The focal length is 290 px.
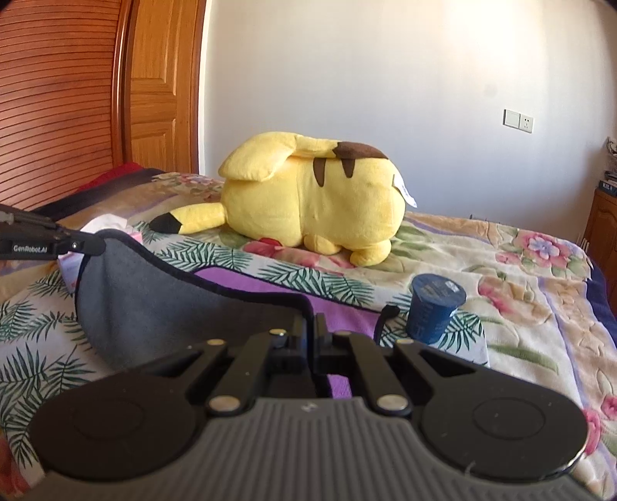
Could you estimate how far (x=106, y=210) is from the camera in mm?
588

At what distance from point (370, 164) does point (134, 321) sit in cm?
44.9

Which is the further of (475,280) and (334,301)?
(475,280)

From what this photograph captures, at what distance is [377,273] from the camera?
500 mm

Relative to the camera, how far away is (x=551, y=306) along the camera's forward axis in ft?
1.295

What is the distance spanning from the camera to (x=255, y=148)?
51.6 cm

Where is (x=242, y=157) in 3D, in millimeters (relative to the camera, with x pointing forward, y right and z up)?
(510, -128, 181)

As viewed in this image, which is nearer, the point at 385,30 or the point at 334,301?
the point at 334,301

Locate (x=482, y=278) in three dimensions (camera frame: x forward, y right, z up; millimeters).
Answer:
(476, 332, -48)

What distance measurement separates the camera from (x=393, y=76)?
1193 millimetres

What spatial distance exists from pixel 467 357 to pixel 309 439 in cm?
31.8

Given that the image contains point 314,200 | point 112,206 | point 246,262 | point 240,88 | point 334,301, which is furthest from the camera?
point 240,88

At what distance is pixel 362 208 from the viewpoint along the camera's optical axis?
1.589ft

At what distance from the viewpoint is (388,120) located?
1.303 m

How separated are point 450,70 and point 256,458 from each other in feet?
5.094

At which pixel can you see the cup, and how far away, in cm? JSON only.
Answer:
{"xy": [434, 313], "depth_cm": 28.5}

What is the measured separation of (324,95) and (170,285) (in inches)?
58.28

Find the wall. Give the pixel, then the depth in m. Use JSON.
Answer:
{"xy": [385, 76], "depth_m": 1.208}

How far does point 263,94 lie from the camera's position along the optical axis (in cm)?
148.5
